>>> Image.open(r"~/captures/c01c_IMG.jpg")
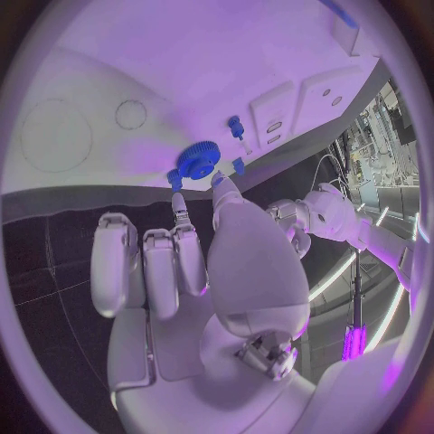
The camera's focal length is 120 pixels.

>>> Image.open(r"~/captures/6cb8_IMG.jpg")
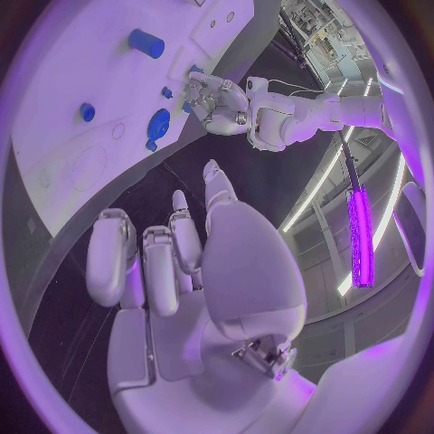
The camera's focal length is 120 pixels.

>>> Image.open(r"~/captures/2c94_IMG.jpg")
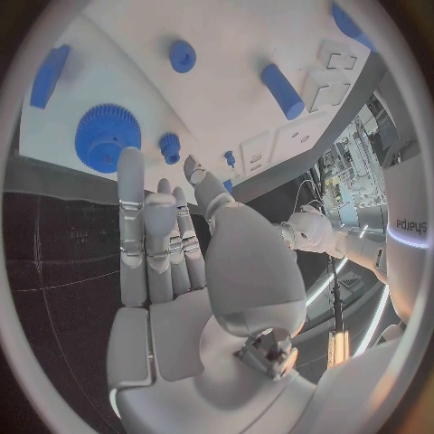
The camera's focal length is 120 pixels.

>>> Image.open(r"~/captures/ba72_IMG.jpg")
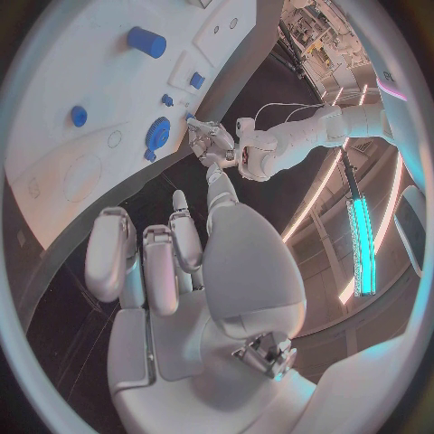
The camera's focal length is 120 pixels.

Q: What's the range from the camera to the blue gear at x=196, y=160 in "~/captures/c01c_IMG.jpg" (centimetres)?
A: 14.2 cm
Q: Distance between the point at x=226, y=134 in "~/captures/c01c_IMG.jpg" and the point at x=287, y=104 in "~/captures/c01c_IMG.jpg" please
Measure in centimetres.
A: 8.1 cm
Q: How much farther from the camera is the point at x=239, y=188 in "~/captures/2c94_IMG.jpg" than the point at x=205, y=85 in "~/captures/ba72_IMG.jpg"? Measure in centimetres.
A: 16.2 cm
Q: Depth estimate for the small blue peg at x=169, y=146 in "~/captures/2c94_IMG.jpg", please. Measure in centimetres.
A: 11.0 cm
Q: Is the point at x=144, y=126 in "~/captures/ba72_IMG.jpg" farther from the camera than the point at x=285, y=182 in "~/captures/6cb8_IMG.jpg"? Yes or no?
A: no
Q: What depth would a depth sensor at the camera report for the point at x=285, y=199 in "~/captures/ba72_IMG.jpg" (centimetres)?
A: 112.2 cm
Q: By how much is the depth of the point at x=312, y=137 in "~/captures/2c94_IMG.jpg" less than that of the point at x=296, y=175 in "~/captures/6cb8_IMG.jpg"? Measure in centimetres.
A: 86.5 cm
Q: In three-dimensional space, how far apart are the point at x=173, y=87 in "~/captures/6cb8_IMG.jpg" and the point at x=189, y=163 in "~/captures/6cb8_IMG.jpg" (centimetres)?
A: 73.9 cm
